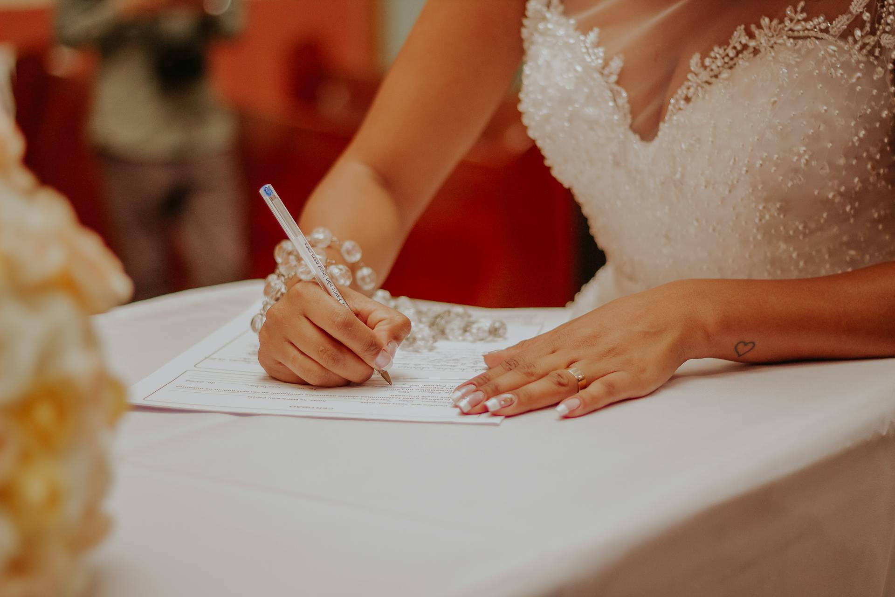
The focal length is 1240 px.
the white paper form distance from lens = 68.7 cm.
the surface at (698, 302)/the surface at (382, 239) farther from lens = The surface at (382, 239).
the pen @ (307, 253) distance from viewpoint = 73.3 cm.
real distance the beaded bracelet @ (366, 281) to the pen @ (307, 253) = 11.3 cm.
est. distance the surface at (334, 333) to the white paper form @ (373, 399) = 4.6 cm.
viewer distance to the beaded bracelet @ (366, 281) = 84.2 cm.
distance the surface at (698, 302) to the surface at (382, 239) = 27.5 cm.
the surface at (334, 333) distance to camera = 70.4 cm.
